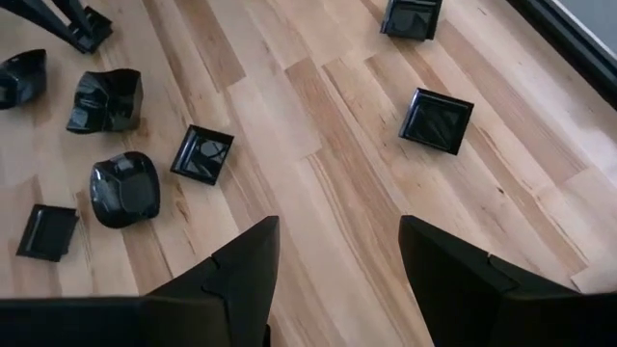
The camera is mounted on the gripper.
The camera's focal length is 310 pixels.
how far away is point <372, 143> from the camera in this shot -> 352 millimeters.
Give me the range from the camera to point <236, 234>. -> 348 millimeters.
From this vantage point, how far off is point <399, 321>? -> 298 millimeters.
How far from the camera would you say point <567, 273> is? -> 287 millimeters.
